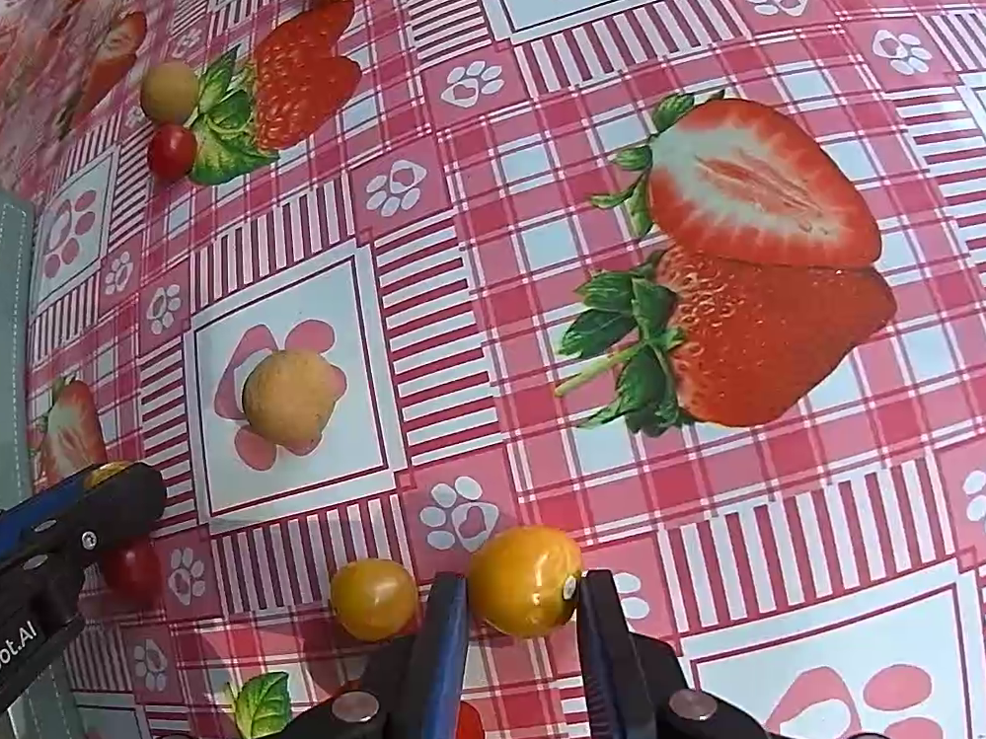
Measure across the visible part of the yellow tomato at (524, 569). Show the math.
Physical size ≈ 2.4 cm
Opposite edges: (508, 635), (537, 523)
Size in the image = √((537 - 508)² + (635 - 523)²) = 116 px
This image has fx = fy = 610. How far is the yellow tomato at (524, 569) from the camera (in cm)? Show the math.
Depth = focal length · physical size / size in the image = 610 · 2.4 / 116 = 12.6 cm
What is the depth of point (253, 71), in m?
0.192
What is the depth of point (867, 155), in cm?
12.4
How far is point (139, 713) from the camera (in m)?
0.171
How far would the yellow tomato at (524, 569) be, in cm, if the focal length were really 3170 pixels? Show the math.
Depth = focal length · physical size / size in the image = 3170 · 2.4 / 116 = 65.6 cm
